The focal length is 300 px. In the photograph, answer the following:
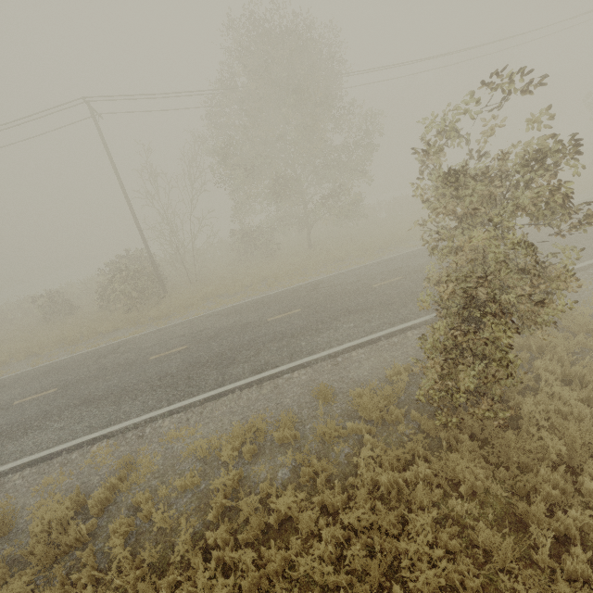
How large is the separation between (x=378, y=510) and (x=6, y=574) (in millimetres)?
6979

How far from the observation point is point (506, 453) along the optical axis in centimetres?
543

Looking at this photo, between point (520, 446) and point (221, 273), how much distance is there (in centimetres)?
2008

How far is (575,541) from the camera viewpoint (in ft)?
14.0

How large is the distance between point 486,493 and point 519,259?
469cm

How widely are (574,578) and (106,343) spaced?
58.6 ft

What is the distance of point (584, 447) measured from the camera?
16.6 ft

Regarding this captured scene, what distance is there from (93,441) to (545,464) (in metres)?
10.6

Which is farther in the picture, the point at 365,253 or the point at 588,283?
the point at 365,253

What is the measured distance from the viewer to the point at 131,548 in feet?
17.0

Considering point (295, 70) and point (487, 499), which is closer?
point (487, 499)

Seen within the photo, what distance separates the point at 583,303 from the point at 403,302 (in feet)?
17.3

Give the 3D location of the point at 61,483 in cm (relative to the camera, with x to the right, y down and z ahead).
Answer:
(-583, 463, 736)

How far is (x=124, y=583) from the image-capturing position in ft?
16.2

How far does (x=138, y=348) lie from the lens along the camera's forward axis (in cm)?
1317

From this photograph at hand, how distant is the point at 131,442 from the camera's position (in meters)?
8.13

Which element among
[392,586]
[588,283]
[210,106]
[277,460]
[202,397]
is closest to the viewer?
[392,586]

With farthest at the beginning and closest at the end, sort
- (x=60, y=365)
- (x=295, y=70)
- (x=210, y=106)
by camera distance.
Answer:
(x=210, y=106), (x=295, y=70), (x=60, y=365)

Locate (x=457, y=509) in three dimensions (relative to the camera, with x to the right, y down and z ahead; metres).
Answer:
(2.67, 3.54, 4.93)

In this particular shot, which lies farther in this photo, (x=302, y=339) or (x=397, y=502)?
(x=302, y=339)

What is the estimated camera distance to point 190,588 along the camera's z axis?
4.60 metres

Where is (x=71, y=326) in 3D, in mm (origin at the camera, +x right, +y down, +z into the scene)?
(-13795, 1849, 18203)

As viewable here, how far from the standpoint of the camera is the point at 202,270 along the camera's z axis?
2569cm
